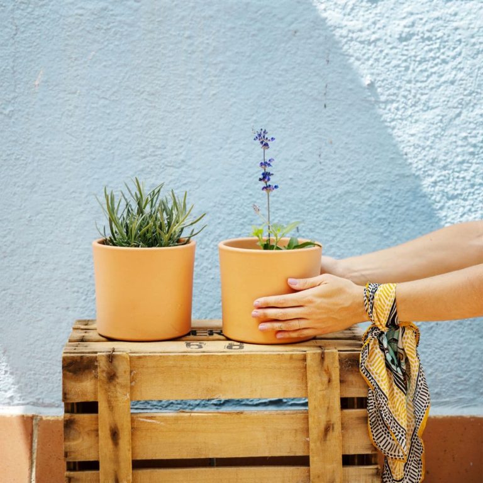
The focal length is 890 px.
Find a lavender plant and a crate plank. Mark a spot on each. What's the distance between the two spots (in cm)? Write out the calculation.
Lavender plant: pixel (266, 223), depth: about 147.2 cm
Crate plank: pixel (215, 434), depth: about 134.4 cm
Gap across the image: about 33.2 cm
Depth gap = 147.2 - 134.4 = 12.8 cm
Total distance = sqrt(gap across the image^2 + depth gap^2) = sqrt(33.2^2 + 12.8^2) = 35.6 cm
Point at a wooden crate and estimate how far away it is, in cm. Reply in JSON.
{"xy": [216, 433], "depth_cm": 134.4}
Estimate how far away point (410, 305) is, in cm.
137.0
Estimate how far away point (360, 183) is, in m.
1.833
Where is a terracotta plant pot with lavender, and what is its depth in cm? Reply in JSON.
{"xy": [261, 267], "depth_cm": 136.7}
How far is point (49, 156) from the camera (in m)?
1.798
